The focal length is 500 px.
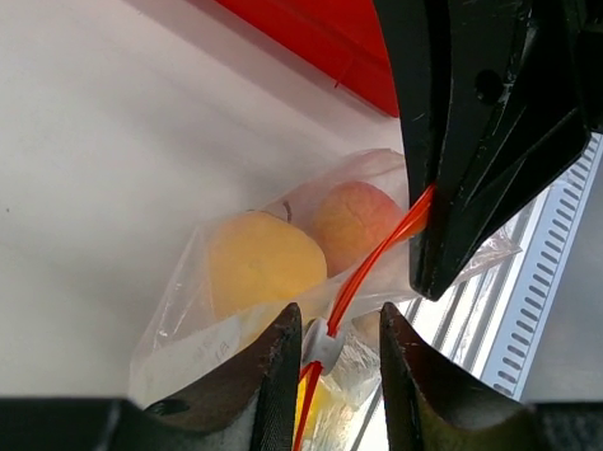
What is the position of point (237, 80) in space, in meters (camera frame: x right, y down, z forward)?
(-0.048, -0.109, 0.388)

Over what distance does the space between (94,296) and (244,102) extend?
17.5 cm

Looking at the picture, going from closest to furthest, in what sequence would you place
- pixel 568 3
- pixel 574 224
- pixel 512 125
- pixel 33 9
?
pixel 568 3 < pixel 512 125 < pixel 33 9 < pixel 574 224

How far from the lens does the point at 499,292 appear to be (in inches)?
15.43

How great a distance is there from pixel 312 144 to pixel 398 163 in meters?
0.068

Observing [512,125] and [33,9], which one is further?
[33,9]

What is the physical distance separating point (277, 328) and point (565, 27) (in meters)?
0.110

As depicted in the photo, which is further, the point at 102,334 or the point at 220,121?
the point at 220,121

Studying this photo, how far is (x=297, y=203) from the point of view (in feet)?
1.186

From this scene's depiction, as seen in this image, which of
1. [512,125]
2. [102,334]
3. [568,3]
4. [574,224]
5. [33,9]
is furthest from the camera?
[574,224]

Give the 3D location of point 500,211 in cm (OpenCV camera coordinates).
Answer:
(7.1, -0.5, 17.2)

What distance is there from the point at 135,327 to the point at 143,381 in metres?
0.036

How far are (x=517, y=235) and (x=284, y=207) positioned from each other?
7.90 inches

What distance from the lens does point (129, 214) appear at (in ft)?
1.138

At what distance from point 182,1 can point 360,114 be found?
15.9cm

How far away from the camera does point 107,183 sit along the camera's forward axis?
1.144 feet

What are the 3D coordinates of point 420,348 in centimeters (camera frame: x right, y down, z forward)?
(2.7, 2.8, 10.8)

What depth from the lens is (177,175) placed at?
36.0 cm

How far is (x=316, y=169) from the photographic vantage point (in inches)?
15.12

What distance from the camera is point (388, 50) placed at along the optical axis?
14.3 cm

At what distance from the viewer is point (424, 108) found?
145mm

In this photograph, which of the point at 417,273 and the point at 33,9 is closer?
the point at 417,273

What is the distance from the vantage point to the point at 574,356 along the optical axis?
394mm
